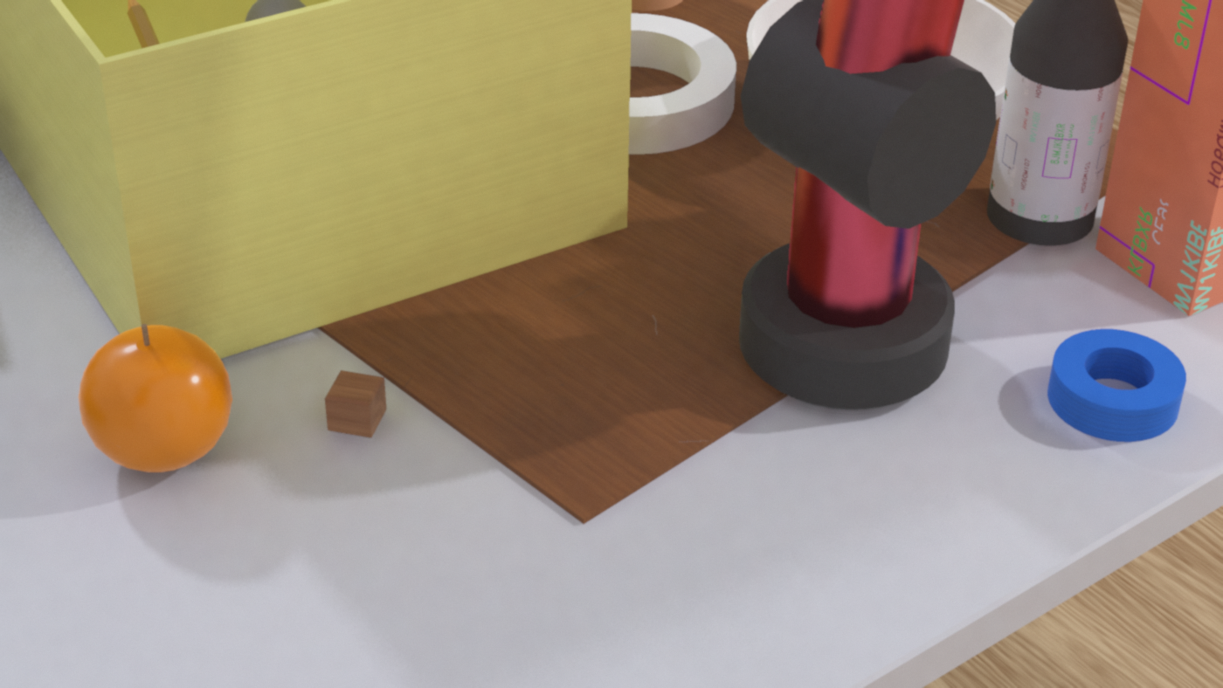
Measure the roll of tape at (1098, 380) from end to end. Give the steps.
Physical size ≈ 6.0 cm
Opposite edges: (1051, 370), (1181, 400)
Size in the image = √((1181 - 1051)² + (400 - 370)²) = 133 px
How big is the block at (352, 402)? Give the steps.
Physical size ≈ 2.9 cm
Opposite edges: (325, 398), (386, 409)
Size in the image = √((386 - 325)² + (409 - 398)²) = 62 px
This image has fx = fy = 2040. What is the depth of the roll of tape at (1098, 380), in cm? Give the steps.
Distance = focal length × physical size / size in the image = 2040 × 6.0 / 133 = 92.0 cm
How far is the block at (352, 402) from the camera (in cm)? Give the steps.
Distance = focal length × physical size / size in the image = 2040 × 2.9 / 62 = 95.4 cm
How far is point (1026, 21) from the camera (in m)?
1.00
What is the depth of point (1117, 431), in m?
0.93
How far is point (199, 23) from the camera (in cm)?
122.5
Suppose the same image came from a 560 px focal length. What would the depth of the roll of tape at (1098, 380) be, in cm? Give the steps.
Distance = focal length × physical size / size in the image = 560 × 6.0 / 133 = 25.3 cm
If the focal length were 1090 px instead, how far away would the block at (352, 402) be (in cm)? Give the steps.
Distance = focal length × physical size / size in the image = 1090 × 2.9 / 62 = 51.0 cm
